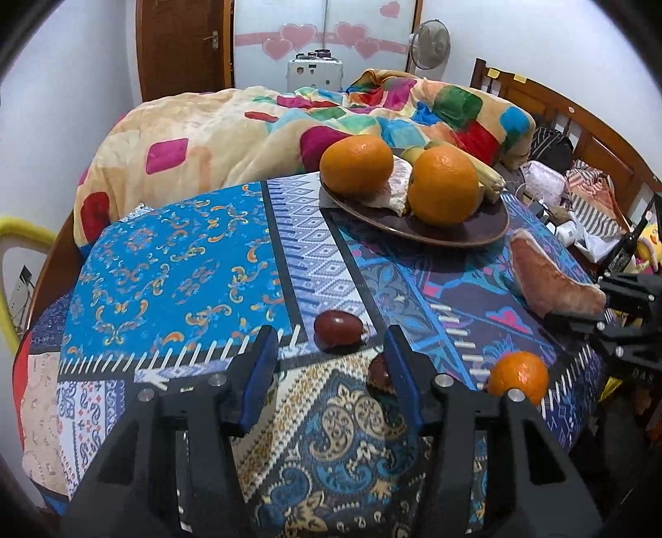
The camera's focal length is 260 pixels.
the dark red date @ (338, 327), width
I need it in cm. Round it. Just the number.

2

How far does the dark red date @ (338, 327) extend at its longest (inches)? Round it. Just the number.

1

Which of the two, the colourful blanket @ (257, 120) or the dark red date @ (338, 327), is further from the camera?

colourful blanket

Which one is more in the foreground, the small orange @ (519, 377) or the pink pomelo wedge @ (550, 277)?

small orange

